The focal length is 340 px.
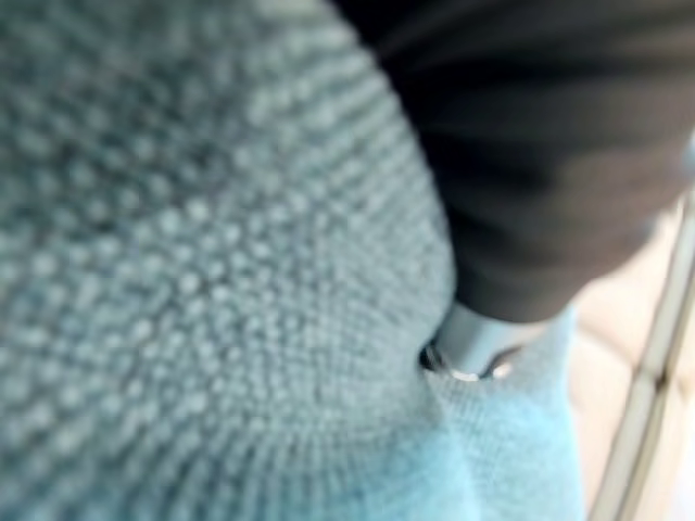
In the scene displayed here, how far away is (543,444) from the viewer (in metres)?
0.100

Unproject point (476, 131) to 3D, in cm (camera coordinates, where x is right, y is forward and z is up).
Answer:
(1.9, 5.3, 2.3)

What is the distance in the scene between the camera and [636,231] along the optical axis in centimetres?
5.7

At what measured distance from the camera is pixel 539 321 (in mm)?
74

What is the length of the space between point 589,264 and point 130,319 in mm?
74

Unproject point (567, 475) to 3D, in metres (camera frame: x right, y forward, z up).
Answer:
(0.069, 0.111, -0.064)

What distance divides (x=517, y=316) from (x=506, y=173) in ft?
0.105

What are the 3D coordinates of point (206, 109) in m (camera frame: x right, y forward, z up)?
(-0.020, 0.046, 0.023)

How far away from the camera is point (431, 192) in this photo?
6.1cm

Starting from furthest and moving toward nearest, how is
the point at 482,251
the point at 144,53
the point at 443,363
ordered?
the point at 443,363 > the point at 482,251 > the point at 144,53

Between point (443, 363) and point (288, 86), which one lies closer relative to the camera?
point (288, 86)

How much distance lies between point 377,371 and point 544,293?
36 millimetres

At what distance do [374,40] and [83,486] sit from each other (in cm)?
7.0

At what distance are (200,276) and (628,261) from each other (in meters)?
0.073

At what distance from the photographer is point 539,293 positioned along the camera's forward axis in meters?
0.067

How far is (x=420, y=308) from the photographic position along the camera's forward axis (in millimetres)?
69

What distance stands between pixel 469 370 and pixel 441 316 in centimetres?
2.1

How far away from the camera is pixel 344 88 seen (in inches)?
2.04

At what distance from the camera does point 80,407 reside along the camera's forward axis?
0.135 feet

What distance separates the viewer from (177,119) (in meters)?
0.046

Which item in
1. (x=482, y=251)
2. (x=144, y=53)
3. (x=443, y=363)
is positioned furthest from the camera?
(x=443, y=363)

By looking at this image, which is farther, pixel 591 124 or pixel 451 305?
pixel 451 305
